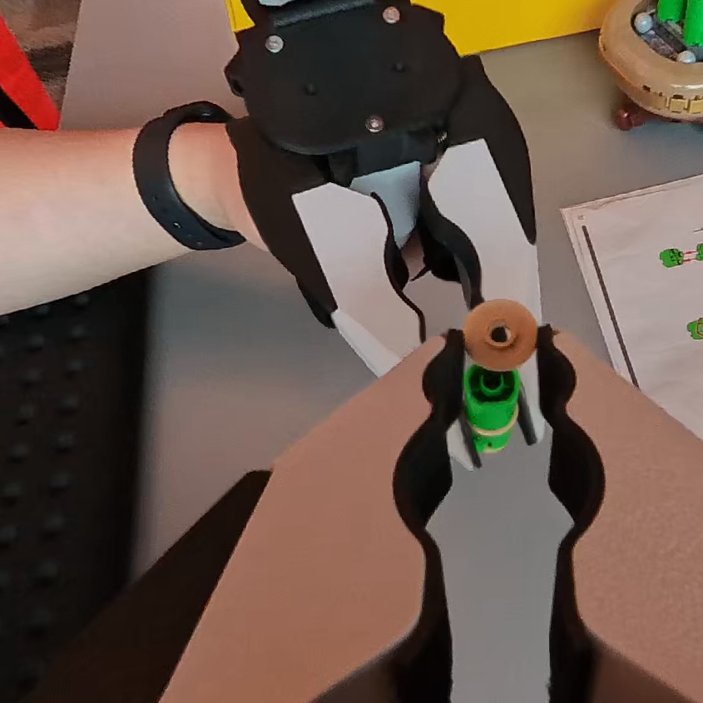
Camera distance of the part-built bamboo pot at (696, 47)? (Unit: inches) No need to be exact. 13
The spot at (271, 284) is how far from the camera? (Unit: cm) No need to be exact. 41
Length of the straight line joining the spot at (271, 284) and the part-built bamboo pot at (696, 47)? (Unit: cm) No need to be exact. 27
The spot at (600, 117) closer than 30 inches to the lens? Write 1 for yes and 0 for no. 1
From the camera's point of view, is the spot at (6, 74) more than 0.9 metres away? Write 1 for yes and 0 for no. 1
